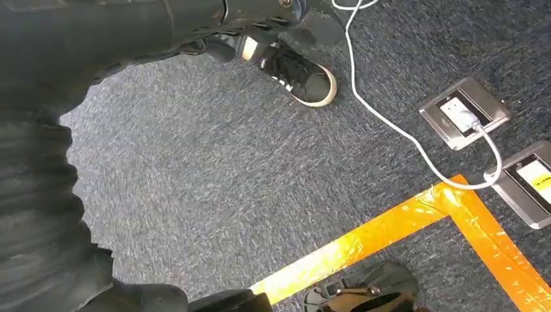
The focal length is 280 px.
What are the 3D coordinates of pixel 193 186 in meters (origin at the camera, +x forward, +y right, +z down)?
(0.852, -0.262, 0.092)

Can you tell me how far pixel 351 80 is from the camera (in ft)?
2.21

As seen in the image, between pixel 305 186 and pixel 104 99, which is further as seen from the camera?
pixel 104 99

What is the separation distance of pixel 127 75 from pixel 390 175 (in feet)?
3.59

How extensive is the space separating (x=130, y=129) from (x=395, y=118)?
3.091ft

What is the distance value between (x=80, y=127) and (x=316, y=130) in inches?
44.85

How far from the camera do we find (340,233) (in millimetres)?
613

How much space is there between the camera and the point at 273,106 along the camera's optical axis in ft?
2.53

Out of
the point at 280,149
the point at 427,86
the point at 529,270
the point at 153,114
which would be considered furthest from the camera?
the point at 153,114

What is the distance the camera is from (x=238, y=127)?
0.81 meters

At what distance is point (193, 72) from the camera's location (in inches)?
37.51

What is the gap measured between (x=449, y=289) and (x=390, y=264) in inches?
4.09

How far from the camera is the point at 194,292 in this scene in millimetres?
777

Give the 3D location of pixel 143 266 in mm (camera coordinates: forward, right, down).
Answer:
(893, -441, 354)

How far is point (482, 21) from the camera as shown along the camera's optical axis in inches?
22.58

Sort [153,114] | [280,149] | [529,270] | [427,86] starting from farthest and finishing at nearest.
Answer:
[153,114] > [280,149] > [427,86] > [529,270]

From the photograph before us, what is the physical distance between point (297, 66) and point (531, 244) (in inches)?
22.36

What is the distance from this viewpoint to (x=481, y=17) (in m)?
0.58

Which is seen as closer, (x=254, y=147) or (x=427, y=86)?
(x=427, y=86)

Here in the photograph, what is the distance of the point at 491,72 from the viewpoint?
0.54 m

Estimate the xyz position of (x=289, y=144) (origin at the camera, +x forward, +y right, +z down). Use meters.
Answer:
(0.722, 0.025, -0.032)

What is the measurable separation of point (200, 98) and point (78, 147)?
2.348ft

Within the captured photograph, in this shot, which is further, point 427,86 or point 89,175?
point 89,175
